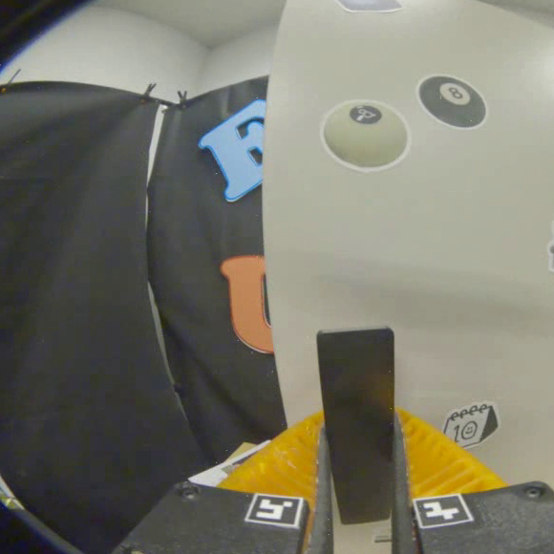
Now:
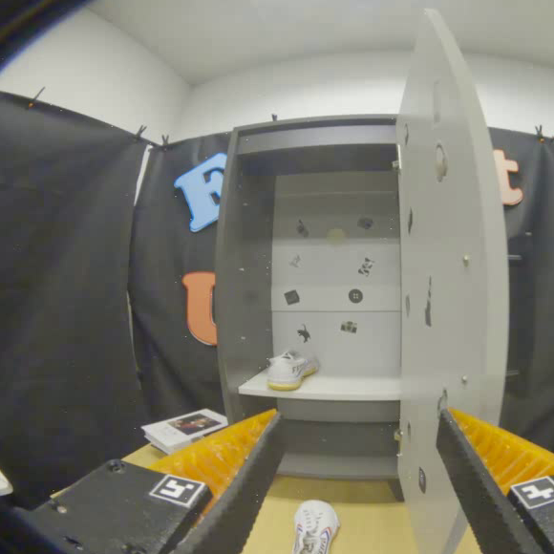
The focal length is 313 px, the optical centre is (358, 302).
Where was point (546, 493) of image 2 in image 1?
on the gripper
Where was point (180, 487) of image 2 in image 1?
on the gripper
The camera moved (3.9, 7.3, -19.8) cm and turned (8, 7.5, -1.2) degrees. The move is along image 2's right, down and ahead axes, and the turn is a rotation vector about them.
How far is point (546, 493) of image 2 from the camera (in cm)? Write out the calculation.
Same point in image 1: it moves with the camera, so can't triangulate
Depth ≈ 6.3 cm
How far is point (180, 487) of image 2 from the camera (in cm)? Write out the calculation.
Same point in image 1: it moves with the camera, so can't triangulate
Depth ≈ 6.6 cm
